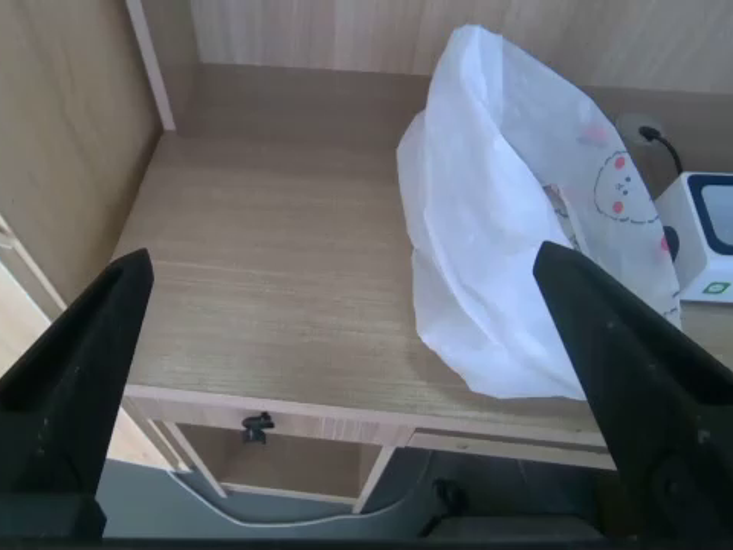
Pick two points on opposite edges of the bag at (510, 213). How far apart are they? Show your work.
Real span ≈ 21.2 cm
Edge pixels: (408, 226), (649, 197)
Span in the image = √((649 - 408)² + (226 - 197)²) = 243 px
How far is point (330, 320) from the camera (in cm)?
44.3
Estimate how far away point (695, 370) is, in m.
0.087
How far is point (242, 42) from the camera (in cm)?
62.7
